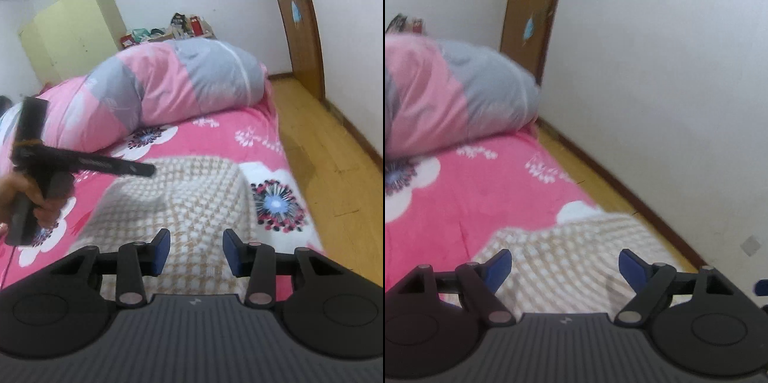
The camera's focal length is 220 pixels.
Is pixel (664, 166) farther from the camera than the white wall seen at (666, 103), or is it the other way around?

pixel (664, 166)

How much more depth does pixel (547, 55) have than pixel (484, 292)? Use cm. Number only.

109.5

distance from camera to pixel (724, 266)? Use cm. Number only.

95.4

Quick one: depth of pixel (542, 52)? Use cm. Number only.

118.5

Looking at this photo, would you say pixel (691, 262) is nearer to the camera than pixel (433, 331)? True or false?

False

